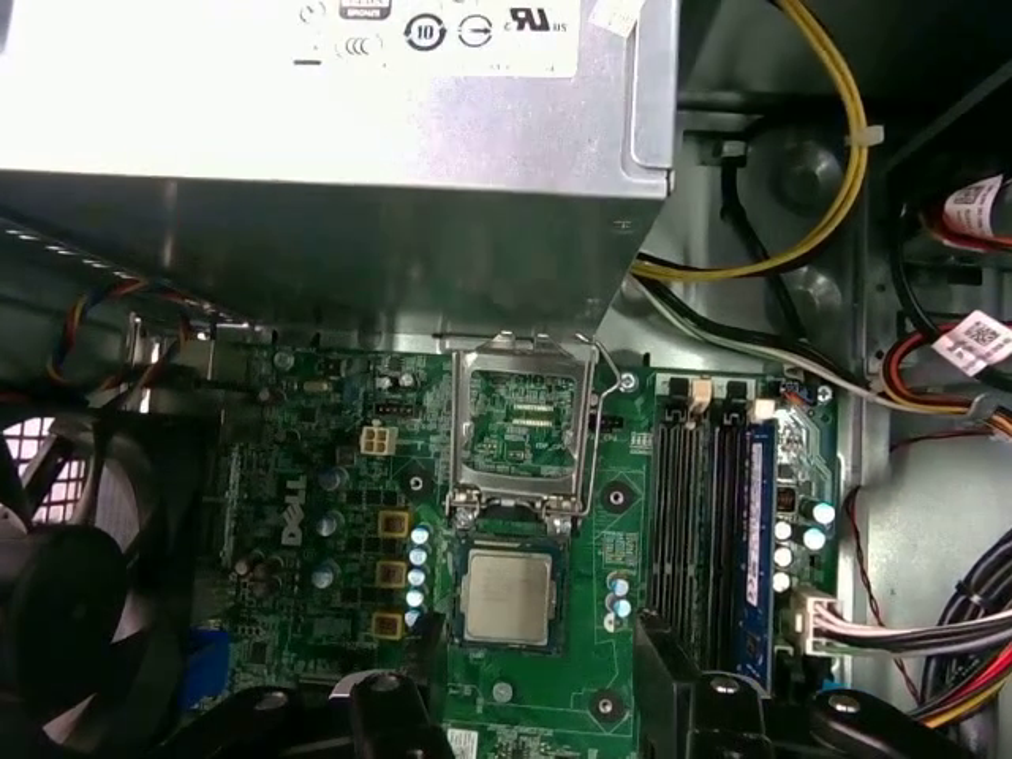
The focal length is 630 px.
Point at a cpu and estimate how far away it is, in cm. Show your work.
Pixel: (509, 598)
Endpoints: (504, 643), (509, 553)
Size in the image = √((509 − 504)² + (643 − 553)²) = 90 px
Real size ≈ 3.3 cm
Depth = focal length × real size ÷ size in the image = 630 × 3.3 ÷ 90 = 23.1 cm
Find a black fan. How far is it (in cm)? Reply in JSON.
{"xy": [64, 601], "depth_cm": 13.8}
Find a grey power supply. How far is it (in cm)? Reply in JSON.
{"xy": [318, 176], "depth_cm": 10.2}
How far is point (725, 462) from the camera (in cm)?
22.6
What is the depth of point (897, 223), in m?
0.22
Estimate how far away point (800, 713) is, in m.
0.10
